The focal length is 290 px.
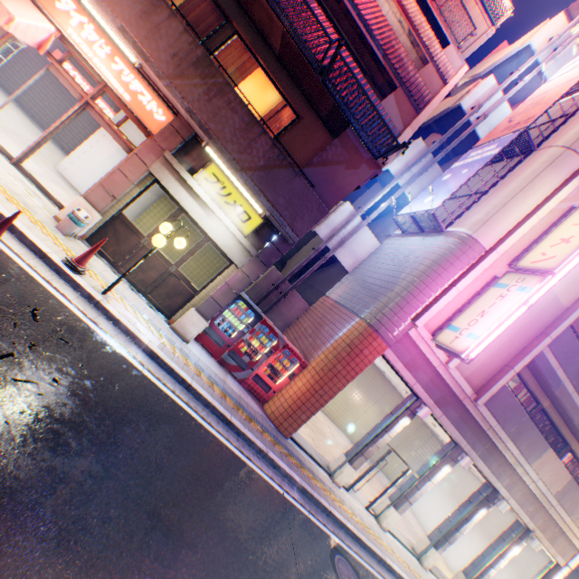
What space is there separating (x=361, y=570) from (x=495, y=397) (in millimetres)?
7147

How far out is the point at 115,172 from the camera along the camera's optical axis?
7.46m

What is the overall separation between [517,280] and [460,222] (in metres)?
2.78

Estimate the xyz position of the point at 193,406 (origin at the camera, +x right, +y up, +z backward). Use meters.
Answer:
(-2.22, -2.70, -6.68)

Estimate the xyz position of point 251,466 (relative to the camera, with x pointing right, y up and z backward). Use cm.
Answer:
(-91, -420, -688)

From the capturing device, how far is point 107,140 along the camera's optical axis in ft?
33.7

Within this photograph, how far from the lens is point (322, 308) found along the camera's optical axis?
1299cm

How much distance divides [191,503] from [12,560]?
8.11ft

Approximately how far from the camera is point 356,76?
8.07 m

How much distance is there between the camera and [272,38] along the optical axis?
754cm

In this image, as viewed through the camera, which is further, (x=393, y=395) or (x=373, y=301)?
(x=393, y=395)

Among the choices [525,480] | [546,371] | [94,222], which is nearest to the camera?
[94,222]

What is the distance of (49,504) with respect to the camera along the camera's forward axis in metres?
3.04

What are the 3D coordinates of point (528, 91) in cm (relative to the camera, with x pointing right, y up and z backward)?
(1323, 1093, -1600)

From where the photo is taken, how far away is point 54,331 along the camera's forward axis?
4879 mm

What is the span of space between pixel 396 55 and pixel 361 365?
1046 centimetres

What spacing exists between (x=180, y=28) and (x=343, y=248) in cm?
982

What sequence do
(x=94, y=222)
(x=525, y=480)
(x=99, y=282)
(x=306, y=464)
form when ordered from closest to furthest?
1. (x=99, y=282)
2. (x=94, y=222)
3. (x=306, y=464)
4. (x=525, y=480)

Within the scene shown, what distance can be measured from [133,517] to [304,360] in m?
6.81

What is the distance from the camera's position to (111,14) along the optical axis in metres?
6.18

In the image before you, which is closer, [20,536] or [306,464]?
[20,536]

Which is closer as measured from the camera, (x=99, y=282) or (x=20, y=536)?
(x=20, y=536)

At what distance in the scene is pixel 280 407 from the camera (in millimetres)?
9508
